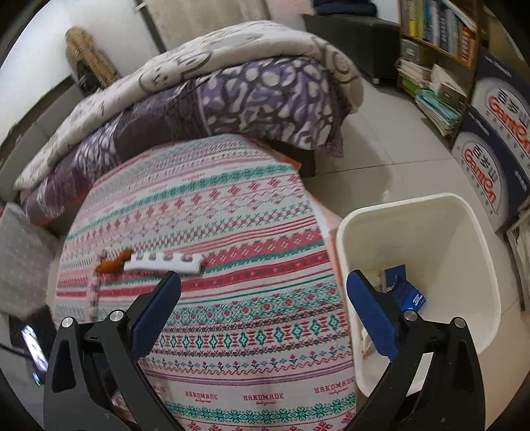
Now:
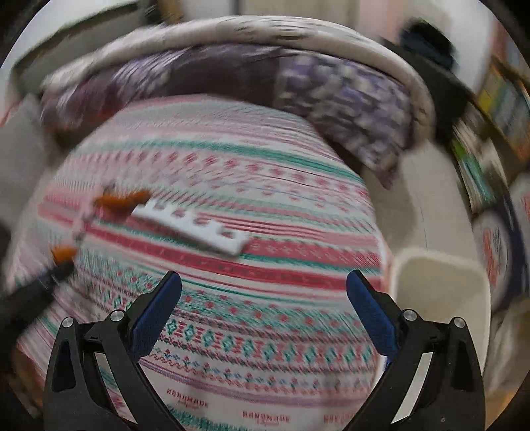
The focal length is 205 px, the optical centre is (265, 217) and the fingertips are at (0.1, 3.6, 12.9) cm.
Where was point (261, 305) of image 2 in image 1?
[226, 304]
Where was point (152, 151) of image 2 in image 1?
[123, 216]
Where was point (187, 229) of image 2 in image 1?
[162, 266]
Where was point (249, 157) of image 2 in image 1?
[191, 192]
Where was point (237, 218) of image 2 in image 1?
[194, 244]
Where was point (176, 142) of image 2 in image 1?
[136, 202]
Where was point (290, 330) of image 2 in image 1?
[253, 317]
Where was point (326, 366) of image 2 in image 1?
[296, 341]
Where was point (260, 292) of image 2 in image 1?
[223, 294]
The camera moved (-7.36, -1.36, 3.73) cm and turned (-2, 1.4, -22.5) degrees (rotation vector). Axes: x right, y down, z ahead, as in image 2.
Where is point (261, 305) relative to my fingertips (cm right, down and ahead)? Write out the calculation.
In image 1: (226, 304)
Lens distortion: too large to triangulate
Estimated depth ≈ 16.5 cm
Right of the camera ≈ -0.4 cm
Down from the camera ≈ 7.6 cm
Offset = (right, down, depth) − fingertips = (-0.4, 7.6, 16.5) − (0.1, 3.6, 12.9) = (-0.5, 4.0, 3.6) cm
Between the fingers? no
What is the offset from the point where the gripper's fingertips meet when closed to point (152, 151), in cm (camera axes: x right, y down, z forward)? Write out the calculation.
In image 1: (123, 216)
Lens distortion: too large to triangulate
Estimated depth ≈ 25.8 cm
Right of the camera ≈ -16.6 cm
Down from the camera ≈ -9.6 cm
Offset = (right, down, depth) − fingertips = (-16.6, -9.6, 25.8) − (0.1, 3.6, 12.9) = (-16.7, -13.2, 12.9) cm
Between the fingers? no
